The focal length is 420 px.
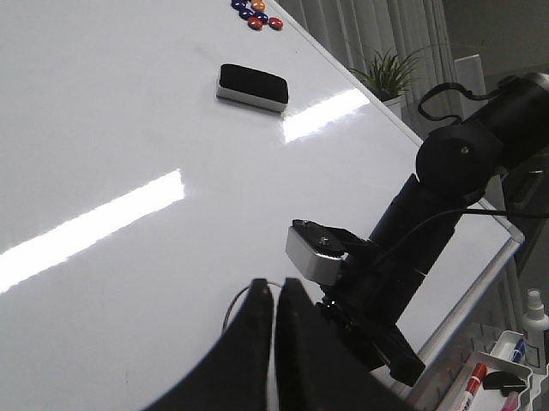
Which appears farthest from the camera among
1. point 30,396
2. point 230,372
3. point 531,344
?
point 531,344

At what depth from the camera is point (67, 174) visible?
45.2 centimetres

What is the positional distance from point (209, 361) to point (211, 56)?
26.24 inches

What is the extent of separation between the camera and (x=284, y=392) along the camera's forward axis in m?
0.087

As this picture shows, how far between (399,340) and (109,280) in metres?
0.265

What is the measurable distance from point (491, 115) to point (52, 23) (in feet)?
1.858

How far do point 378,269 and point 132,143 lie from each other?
0.325 m

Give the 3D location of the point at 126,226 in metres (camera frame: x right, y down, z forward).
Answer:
(-0.154, 0.040, 0.440)

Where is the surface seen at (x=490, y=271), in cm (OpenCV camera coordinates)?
(31.5, 12.2, 62.4)

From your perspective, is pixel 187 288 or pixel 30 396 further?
pixel 187 288

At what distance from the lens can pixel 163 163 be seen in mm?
511

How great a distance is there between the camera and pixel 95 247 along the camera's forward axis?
0.414m

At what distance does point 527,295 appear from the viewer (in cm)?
66.7

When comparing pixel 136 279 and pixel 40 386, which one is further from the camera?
pixel 136 279

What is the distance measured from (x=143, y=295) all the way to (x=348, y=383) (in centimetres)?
36.8

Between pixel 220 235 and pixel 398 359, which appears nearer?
pixel 398 359

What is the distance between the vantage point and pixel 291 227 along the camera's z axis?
14.22 inches

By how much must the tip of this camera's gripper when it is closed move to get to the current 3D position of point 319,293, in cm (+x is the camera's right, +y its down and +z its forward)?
(5.1, 8.6, 36.5)

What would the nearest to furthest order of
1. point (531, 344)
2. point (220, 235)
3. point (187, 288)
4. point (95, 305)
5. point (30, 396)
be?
point (30, 396)
point (95, 305)
point (187, 288)
point (220, 235)
point (531, 344)

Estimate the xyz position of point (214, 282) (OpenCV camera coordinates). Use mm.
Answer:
(-63, 98, 439)

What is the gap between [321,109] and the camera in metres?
0.714

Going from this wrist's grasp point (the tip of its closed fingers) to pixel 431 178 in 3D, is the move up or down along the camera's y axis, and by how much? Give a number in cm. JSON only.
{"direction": "up", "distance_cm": 4.1}

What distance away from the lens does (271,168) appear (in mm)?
579

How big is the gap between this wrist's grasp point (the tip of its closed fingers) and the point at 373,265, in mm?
268

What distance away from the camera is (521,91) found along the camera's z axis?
1.092 feet

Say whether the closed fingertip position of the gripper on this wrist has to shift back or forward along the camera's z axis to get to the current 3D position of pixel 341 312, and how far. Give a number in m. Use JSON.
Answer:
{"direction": "forward", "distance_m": 0.246}

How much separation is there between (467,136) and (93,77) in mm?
458
